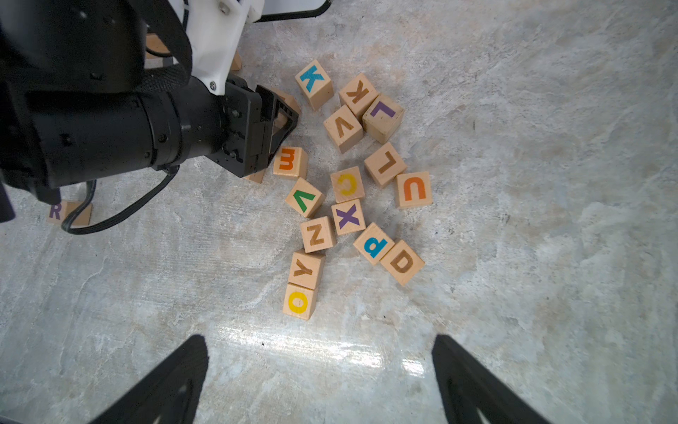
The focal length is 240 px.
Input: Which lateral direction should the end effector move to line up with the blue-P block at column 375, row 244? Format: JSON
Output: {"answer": "right"}
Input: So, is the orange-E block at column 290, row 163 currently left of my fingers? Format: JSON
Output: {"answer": true}
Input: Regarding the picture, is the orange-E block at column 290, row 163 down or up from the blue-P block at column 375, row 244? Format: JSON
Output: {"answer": "up"}
